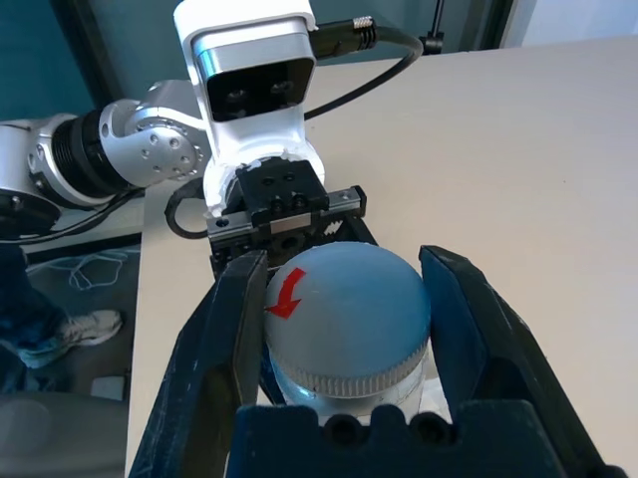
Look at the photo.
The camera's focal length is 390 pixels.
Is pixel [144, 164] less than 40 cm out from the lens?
yes
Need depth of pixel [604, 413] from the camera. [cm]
The range from the camera to pixel [604, 413] is 28 cm.
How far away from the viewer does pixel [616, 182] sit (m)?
The depth of pixel [616, 182] is 0.47 m.
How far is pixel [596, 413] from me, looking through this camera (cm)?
From the lens, pixel [596, 413] is about 28 cm away.
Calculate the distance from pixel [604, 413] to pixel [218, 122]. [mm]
In the real scene, pixel [604, 413] and pixel [218, 122] are separated by 328 mm, point to point.
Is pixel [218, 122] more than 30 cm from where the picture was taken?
no
